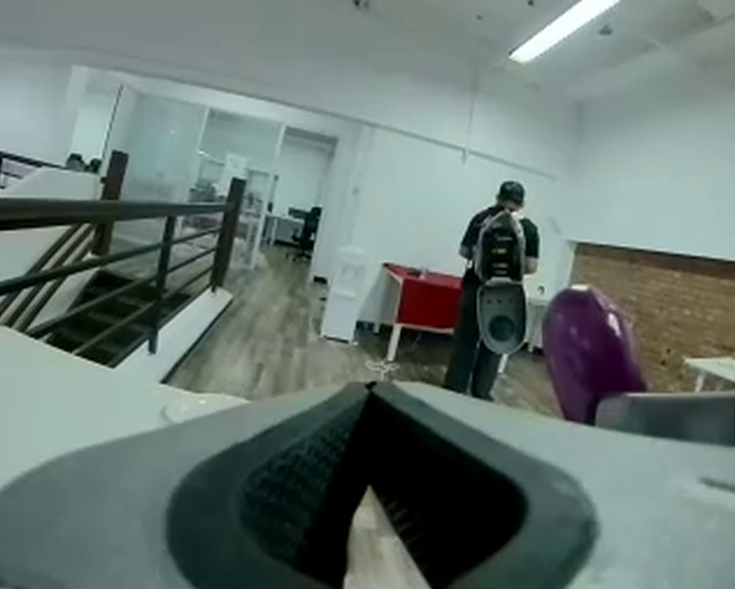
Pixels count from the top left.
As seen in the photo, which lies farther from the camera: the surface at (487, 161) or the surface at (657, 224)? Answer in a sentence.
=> The surface at (487, 161) is the more distant one.
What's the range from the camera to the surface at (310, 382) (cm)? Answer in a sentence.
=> I'd say 245 cm.
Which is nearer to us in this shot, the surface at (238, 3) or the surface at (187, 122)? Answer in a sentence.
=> The surface at (238, 3) is nearer.
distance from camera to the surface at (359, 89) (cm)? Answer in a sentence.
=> Its depth is about 323 cm.
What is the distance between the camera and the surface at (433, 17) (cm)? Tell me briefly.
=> About 302 cm from the camera.
